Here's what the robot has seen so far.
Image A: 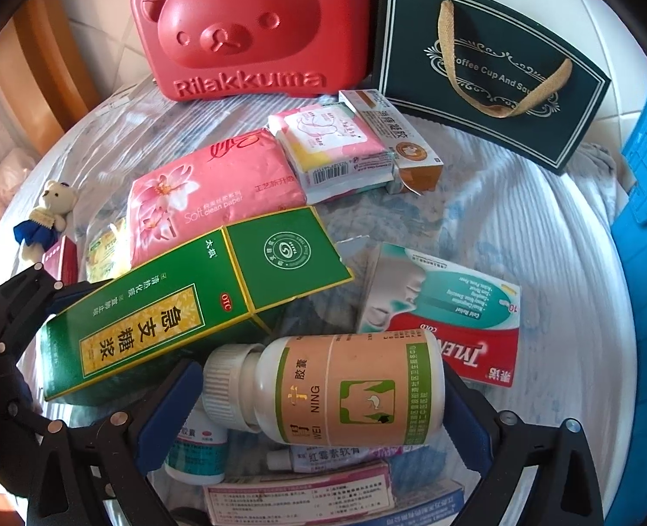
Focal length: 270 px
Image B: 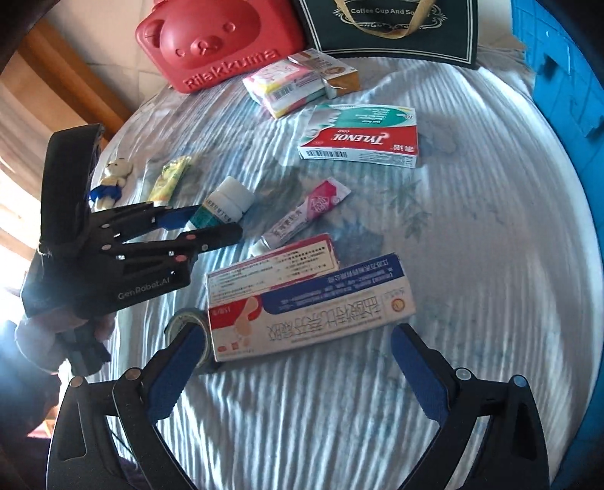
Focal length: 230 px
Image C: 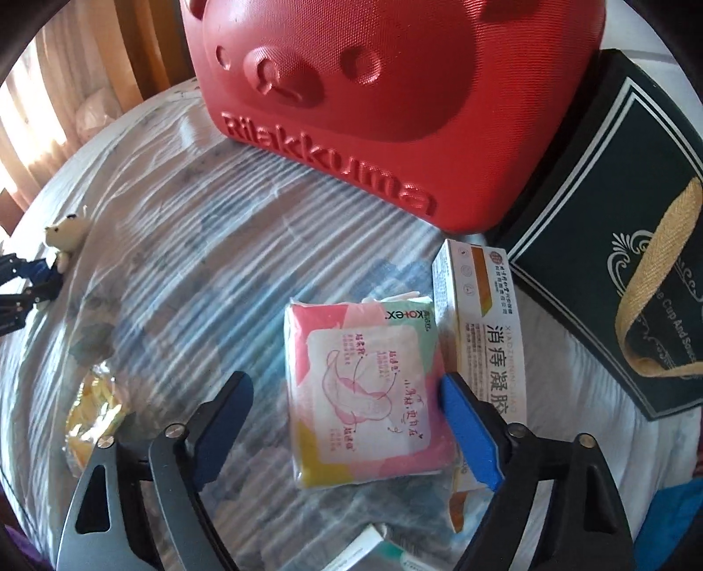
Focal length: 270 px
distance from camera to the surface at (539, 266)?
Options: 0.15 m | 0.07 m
0.15 m
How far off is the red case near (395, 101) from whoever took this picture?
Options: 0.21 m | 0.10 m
0.10 m
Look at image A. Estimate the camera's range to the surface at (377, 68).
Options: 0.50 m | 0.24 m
0.24 m
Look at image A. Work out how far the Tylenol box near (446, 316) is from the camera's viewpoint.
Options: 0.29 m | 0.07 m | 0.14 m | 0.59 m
0.14 m
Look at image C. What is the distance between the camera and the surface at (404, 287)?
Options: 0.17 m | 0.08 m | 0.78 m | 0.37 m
0.17 m
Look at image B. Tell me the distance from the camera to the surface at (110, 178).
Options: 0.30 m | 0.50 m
0.30 m
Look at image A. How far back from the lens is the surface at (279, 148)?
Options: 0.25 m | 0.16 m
0.16 m
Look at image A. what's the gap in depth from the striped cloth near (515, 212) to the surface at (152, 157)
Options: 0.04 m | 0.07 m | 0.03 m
0.04 m
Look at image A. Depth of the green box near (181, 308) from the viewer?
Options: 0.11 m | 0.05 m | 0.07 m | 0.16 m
0.11 m
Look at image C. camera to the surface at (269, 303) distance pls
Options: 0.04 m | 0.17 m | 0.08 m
0.17 m
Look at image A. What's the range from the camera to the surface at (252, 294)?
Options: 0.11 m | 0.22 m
0.11 m
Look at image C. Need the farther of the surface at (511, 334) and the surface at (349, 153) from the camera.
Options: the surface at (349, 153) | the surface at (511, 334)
the surface at (349, 153)
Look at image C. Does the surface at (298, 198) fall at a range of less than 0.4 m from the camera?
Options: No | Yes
Yes
